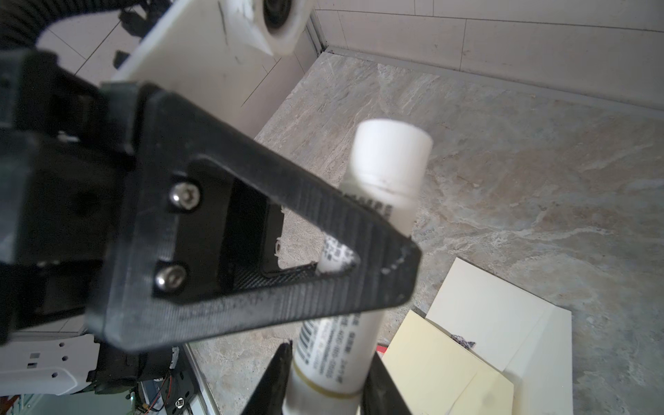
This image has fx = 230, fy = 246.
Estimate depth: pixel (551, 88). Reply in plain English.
Estimated at 374 millimeters.
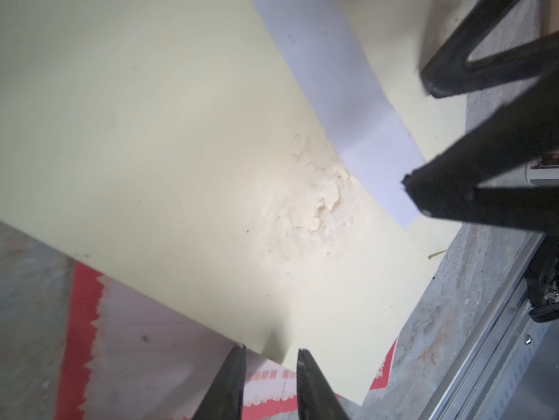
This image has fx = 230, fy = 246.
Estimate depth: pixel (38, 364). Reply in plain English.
Estimated at 65 millimeters.
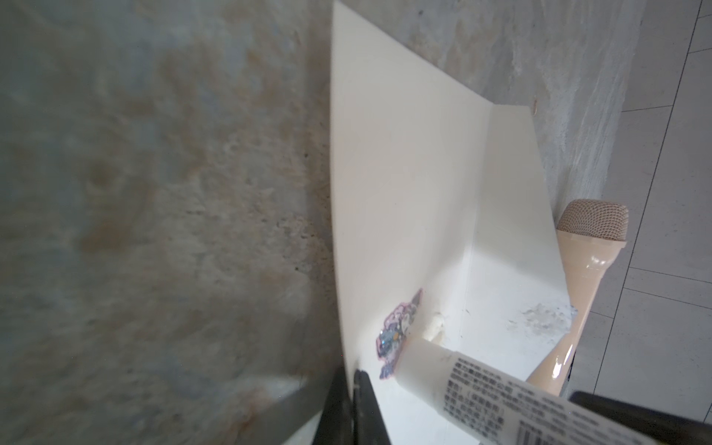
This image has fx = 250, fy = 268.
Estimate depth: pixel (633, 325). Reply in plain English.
Estimated at 446 millimeters.
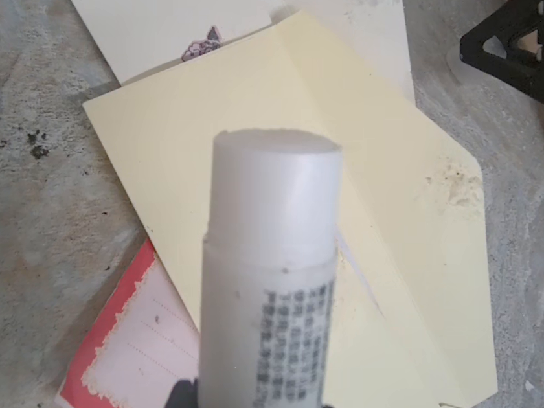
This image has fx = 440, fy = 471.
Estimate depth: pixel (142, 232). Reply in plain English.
Estimated at 188 millimeters.
